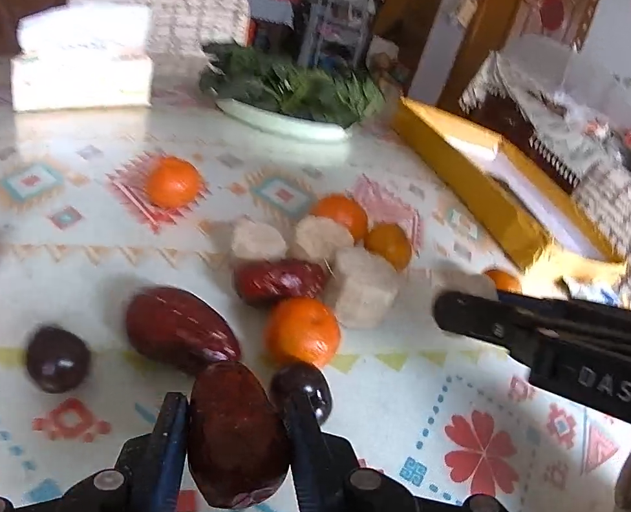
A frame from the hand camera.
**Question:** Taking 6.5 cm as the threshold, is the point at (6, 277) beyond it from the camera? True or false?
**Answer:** true

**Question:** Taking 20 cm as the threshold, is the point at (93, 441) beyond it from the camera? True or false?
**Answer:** false

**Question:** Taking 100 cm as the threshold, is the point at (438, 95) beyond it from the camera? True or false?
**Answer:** true

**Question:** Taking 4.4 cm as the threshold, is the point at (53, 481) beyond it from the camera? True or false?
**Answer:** true

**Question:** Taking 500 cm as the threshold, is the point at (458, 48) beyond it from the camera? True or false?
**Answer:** false

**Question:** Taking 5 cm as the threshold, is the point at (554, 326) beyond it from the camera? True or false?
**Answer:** true

